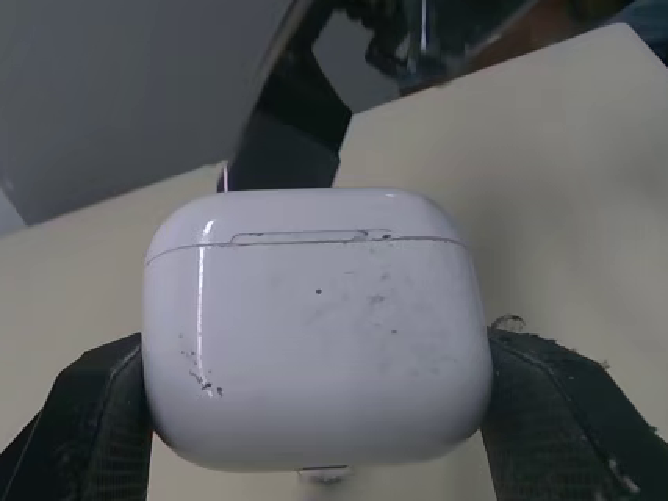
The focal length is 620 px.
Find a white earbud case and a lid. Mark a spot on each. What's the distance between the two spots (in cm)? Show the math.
White earbud case: at (316, 324), depth ≈ 8.5 cm
Lid: at (299, 215), depth ≈ 9.4 cm
Gap in the image plane ≈ 1.7 cm
Depth gap = 9.4 - 8.5 = 0.9 cm
Straight-line distance = √(gap in the image plane² + depth gap²) = √(1.7² + 0.9²) = 1.9 cm
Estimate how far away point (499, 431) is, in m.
0.087
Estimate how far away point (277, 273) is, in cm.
8.9
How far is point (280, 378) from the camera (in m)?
0.082
